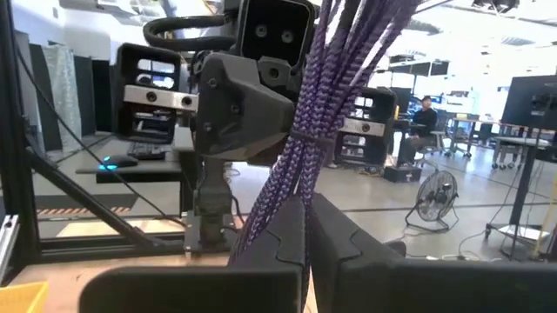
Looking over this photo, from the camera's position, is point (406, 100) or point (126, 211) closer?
point (126, 211)

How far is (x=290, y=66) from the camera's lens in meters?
0.198

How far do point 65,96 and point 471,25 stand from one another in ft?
22.241

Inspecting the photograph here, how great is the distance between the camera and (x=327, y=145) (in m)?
0.105

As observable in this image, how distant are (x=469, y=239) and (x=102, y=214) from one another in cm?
313.0

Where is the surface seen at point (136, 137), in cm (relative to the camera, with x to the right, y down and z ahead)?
(-8.7, -1.3, 17.5)

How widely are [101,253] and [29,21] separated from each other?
6082 mm

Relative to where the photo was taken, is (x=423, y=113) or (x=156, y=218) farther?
(x=423, y=113)

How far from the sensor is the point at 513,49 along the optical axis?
4667mm

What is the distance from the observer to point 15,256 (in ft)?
1.741

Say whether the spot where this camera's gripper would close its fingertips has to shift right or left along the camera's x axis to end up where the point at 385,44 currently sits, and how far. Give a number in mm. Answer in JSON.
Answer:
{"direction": "right", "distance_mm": 28}

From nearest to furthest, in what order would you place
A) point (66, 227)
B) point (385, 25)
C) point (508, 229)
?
1. point (385, 25)
2. point (66, 227)
3. point (508, 229)

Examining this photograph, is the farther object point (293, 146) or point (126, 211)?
point (126, 211)

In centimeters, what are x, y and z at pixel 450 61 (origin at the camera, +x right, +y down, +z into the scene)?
(305.2, -170.0, 490.7)

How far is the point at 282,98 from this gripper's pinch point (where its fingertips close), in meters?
0.045

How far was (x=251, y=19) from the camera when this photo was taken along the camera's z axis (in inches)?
7.41

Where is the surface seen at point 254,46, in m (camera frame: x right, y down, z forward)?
(-0.015, -0.078, 0.197)

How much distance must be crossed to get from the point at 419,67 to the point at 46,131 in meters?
6.471

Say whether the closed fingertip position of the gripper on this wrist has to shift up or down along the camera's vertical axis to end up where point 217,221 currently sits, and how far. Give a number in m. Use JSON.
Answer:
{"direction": "down", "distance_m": 0.126}

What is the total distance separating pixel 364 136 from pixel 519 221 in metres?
3.458

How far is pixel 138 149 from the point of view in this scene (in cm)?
119.8

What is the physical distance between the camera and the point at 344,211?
10.387ft

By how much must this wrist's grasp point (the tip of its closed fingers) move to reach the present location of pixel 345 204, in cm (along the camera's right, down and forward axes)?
(82.0, 53.9, 326.4)

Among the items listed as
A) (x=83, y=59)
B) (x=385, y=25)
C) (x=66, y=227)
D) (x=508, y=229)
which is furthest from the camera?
(x=83, y=59)

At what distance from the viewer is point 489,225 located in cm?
278.6

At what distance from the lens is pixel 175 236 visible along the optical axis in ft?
2.211

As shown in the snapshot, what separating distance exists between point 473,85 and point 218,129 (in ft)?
19.913
